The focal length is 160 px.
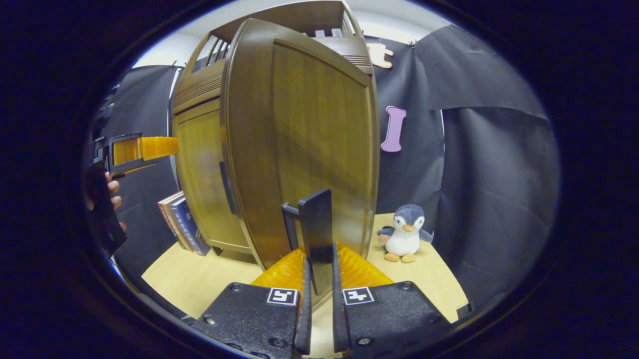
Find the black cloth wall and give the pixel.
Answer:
(494, 174)

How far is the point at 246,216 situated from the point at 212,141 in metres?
0.32

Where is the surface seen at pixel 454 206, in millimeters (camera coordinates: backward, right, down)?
(-715, 812, 162)

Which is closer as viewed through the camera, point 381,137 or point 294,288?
point 294,288

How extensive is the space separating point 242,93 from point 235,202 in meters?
0.10

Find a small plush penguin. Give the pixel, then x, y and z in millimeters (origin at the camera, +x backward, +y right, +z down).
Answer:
(403, 233), at (-472, 284, 194)

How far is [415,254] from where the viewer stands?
49.5cm

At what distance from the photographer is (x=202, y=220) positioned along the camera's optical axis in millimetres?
437

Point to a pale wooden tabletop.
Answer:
(199,281)

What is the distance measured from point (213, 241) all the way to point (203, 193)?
0.779 ft

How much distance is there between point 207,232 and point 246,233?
1.681 feet

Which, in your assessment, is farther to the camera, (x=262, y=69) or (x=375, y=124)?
(x=375, y=124)

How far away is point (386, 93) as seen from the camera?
0.82 m

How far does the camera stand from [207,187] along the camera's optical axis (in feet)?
1.23

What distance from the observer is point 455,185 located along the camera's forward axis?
27.68 inches

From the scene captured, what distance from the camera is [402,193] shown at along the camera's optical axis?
1026 millimetres

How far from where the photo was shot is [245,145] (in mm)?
109

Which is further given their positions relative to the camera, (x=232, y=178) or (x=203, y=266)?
(x=203, y=266)

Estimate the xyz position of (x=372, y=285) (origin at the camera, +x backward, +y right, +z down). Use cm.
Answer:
(-7.2, 3.0, 6.8)

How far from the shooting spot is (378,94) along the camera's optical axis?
0.83 meters
